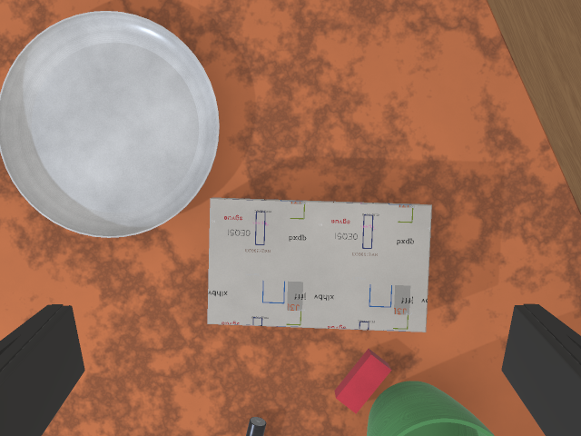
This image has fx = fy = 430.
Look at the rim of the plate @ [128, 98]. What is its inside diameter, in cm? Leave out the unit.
17.4
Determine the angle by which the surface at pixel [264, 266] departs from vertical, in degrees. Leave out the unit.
90
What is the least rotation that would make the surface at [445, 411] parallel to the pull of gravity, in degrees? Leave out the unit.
3
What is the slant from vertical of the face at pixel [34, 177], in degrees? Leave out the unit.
66
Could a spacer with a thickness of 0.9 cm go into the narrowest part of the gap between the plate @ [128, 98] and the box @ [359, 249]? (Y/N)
Y.
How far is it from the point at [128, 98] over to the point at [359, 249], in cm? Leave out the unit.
22.0
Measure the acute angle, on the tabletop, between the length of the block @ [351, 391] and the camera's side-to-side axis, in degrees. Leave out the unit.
52
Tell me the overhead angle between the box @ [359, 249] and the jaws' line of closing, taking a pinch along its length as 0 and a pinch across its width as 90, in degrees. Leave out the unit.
2
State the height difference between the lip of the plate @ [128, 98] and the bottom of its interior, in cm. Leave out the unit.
1.4
